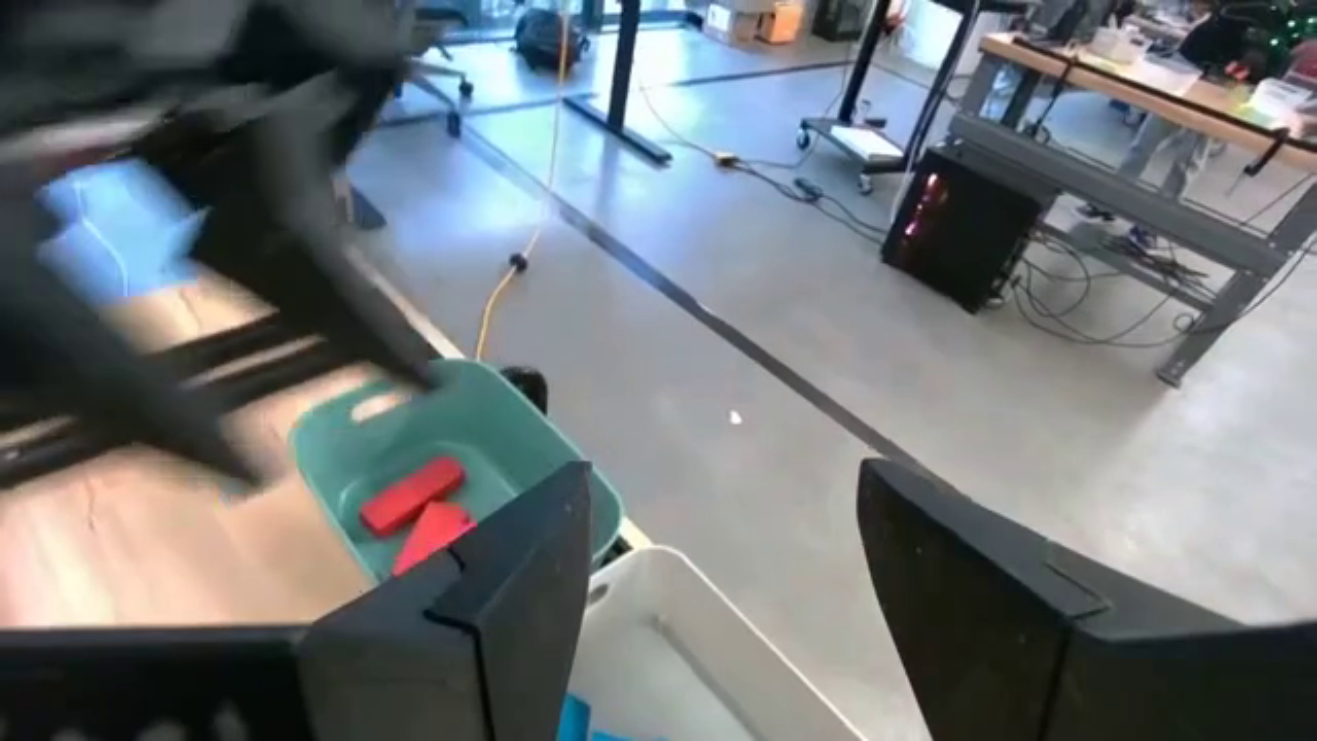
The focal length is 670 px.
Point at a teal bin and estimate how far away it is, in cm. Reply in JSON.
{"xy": [474, 422], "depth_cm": 52.2}
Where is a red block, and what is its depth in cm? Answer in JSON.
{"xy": [392, 511], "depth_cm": 46.8}
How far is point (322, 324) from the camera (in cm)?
17.5
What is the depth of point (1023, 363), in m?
2.404
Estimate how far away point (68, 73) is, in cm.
13.5
